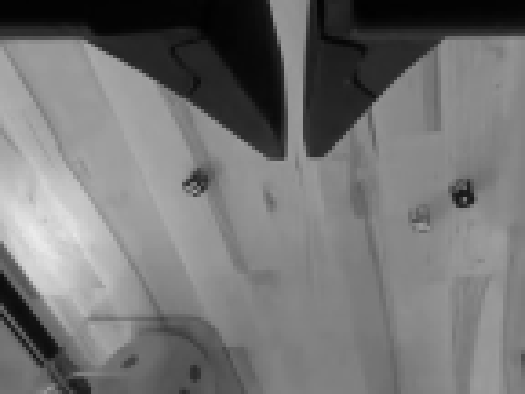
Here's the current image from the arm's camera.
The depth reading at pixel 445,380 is 43.5cm.
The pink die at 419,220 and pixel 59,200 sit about 28.4cm from each other.
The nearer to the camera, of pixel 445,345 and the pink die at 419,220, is the pink die at 419,220.
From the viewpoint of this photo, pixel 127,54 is 6.6cm away.
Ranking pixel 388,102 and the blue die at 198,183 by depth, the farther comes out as the blue die at 198,183.
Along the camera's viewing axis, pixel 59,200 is 40.8cm out.
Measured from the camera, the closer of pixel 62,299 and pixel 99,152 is pixel 99,152.
